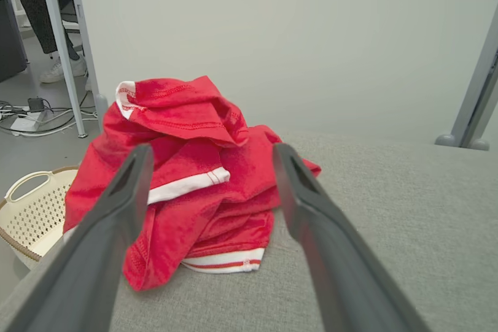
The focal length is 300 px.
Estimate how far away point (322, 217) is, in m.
0.075
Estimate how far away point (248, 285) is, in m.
0.234
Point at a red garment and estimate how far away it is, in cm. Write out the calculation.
Pixel: (215, 195)
Endpoints: (135, 289), (224, 98)
Apparent size = √((224 - 135)² + (289 - 98)²) = 211 px
True size ≈ 16.9 cm
Depth = focal length × true size / apparent size = 300 × 16.9 / 211 = 24.0 cm
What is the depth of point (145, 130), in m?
0.264
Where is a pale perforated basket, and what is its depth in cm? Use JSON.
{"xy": [26, 218], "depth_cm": 70.8}
